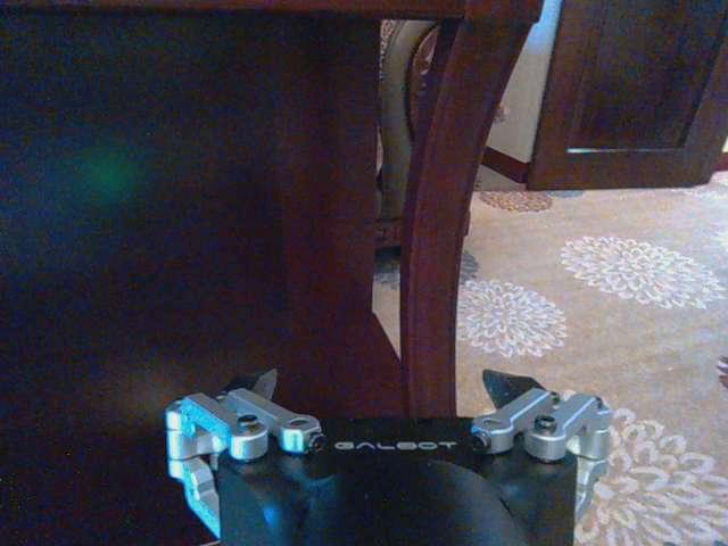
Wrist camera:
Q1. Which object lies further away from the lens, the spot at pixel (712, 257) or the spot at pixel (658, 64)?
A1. the spot at pixel (658, 64)

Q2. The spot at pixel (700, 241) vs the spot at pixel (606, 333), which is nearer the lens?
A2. the spot at pixel (606, 333)

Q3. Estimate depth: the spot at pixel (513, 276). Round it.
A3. 4 feet

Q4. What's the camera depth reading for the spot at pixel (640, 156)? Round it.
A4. 6 feet

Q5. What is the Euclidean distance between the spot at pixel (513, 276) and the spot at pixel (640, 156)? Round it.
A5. 4 feet

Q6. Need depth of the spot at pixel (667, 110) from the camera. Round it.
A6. 6 feet

